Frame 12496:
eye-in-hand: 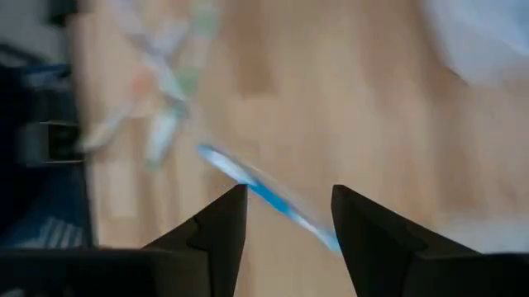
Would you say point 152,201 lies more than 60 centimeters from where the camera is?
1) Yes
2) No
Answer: 2)
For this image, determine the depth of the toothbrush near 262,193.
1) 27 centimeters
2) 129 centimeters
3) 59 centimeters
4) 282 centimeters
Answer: 1)
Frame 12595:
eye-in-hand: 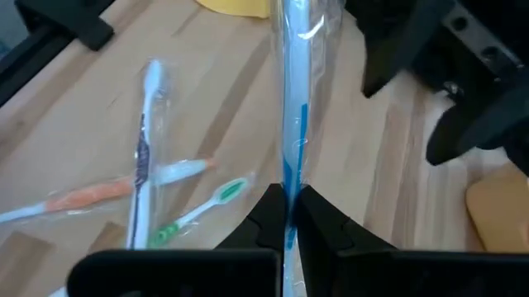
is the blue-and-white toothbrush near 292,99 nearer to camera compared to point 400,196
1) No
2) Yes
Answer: 2)
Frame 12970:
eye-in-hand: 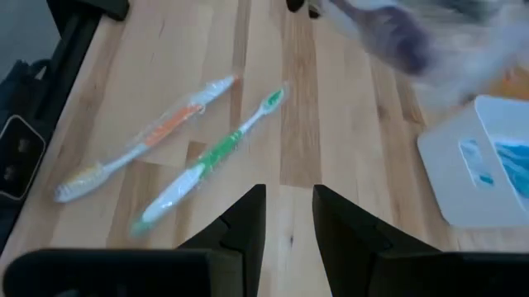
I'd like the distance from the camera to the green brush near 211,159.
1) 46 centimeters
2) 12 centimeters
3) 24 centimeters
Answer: 3)
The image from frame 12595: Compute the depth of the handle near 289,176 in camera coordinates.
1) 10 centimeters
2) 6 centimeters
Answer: 1)
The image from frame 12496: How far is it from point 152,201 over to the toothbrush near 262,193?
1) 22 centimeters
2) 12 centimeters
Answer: 2)
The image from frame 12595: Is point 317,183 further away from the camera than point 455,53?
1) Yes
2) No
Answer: 1)
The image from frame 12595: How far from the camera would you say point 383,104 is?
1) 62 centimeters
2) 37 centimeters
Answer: 2)
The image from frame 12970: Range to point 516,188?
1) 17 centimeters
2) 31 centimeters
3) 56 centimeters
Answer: 2)
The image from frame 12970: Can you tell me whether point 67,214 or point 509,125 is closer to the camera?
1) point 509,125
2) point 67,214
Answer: 2)
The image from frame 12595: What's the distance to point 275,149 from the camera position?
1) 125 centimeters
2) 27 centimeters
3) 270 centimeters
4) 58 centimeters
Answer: 2)
